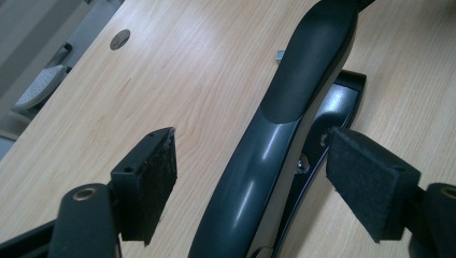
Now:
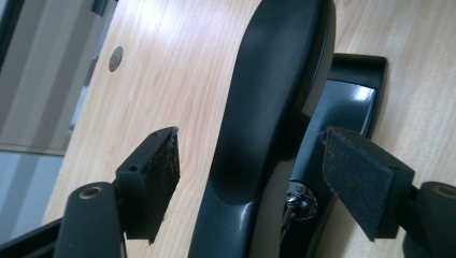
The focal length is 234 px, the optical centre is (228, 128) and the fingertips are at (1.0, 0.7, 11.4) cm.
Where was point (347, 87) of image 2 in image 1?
[340, 91]
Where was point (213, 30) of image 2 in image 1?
[231, 34]
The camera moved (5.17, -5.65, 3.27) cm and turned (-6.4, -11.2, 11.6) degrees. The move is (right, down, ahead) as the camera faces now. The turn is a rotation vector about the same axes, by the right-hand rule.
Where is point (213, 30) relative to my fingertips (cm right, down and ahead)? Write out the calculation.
Match in image 1: (231, 34)
Lens distortion: small
Without the rotation = (231, 34) rotated by (6.4, 11.2, -11.6) degrees = (255, -3)
Shift in x = 255 - 213 = 42 px
Pixels from centre = 255 - 228 = 27 px
Depth = (focal length × move right - pixels from centre × move ahead) / shift = (234 × 5.17 - 27 × 3.27) / 42 = (1209.78 - 88.29) / 42 = 1121.49 / 42 = 26.7 cm
Right of the camera = (x - centre x) × depth / focal length = (213 - 228) × 26.7 / 234 = -1.7 cm
Down from the camera = (y - centre y) × depth / focal length = (30 - 128) × 26.7 / 234 = -11.2 cm
From the fingertips = (right, down, depth) - fingertips = (-1.7, -11.2, 26.7) - (1.0, 0.7, 11.4) = (-2.7, -11.9, 15.3) cm
Between the fingers? no
